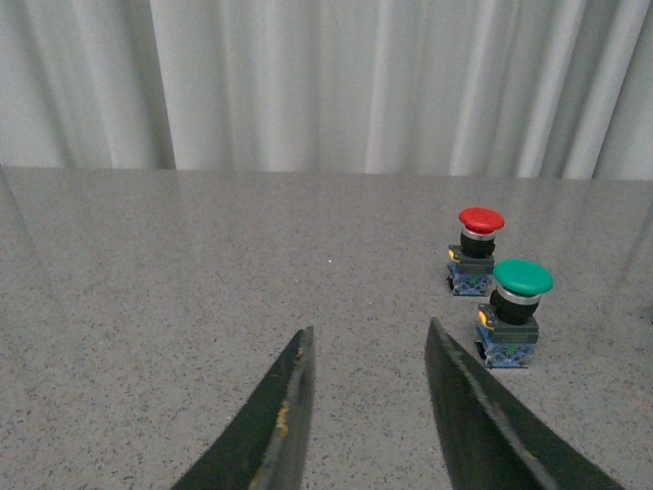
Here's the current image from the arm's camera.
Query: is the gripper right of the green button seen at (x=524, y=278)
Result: Nope.
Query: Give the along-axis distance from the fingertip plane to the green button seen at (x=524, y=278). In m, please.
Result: 0.141 m more.
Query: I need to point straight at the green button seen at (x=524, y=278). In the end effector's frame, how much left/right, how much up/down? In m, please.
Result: Move the gripper 0.119 m to the right and 0.080 m down.
